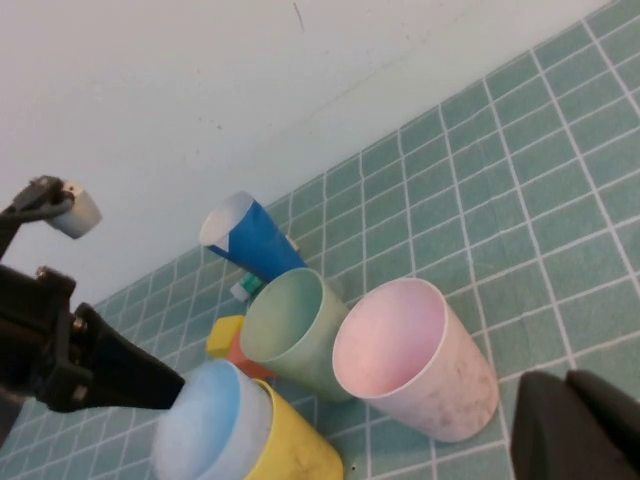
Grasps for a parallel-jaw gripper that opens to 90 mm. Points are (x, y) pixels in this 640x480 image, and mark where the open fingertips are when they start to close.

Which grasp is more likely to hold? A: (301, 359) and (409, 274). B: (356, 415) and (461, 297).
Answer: B

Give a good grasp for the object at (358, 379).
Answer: [[358, 419], [468, 301]]

